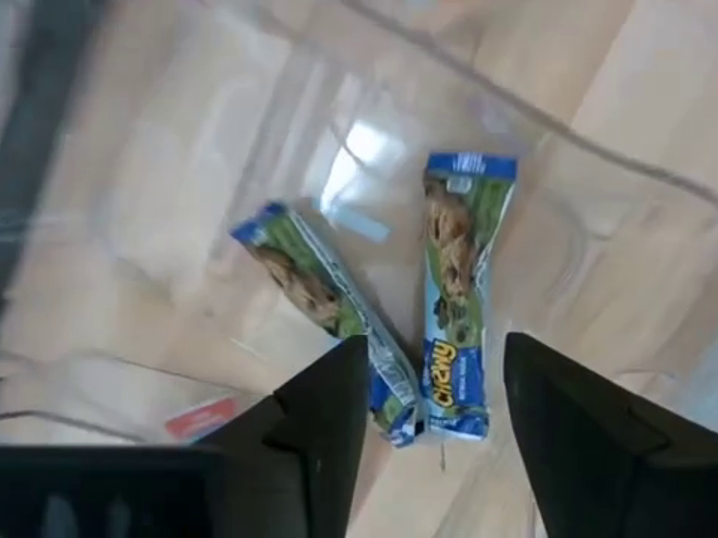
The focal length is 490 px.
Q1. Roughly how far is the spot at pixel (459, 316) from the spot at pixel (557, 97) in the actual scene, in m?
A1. 0.110 m

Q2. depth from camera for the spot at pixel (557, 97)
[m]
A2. 0.216 m

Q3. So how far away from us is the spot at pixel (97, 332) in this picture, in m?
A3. 0.272 m

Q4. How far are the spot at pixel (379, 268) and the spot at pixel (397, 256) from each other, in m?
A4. 0.011 m

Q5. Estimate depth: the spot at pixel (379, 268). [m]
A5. 0.241 m

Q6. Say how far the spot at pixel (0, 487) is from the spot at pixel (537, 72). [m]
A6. 0.234 m

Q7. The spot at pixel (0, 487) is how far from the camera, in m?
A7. 0.037 m

